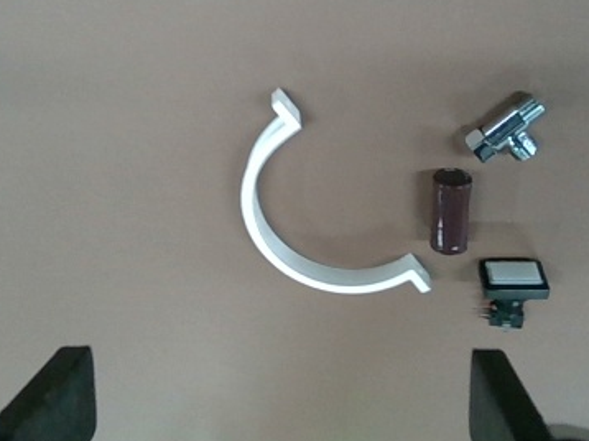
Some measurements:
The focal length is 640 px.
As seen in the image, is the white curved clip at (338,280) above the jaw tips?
Yes.

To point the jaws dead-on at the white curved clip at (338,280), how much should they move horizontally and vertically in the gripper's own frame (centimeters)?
Aligning the claw with the white curved clip at (338,280) in the gripper frame takes 2.2 centimeters to the right and 7.9 centimeters down.

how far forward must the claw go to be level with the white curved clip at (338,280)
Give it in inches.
That'd be 13.7 inches.

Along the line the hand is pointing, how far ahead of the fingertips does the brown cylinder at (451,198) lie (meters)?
0.308 meters.

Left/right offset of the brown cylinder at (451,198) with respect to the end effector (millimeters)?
105 millimeters to the right to line up with the brown cylinder at (451,198).

